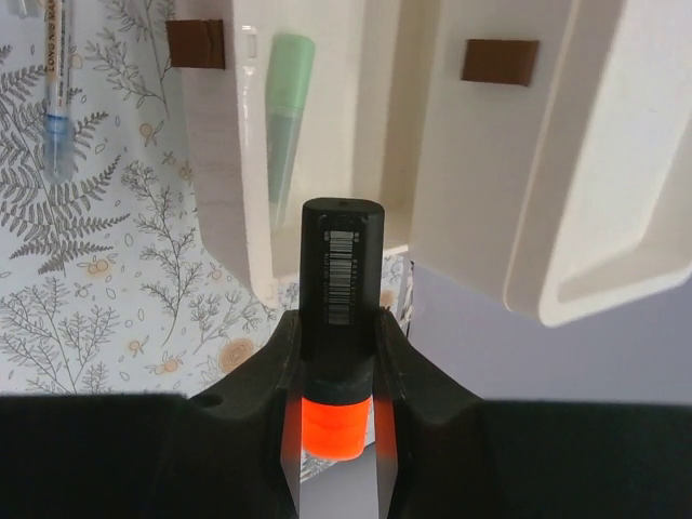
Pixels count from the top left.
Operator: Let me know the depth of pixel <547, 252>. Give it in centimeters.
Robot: 22.8 centimeters
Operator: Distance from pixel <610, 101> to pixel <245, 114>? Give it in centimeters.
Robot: 17.4 centimeters
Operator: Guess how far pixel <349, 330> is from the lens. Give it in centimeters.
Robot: 12.7 centimeters
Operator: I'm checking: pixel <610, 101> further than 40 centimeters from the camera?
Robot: No
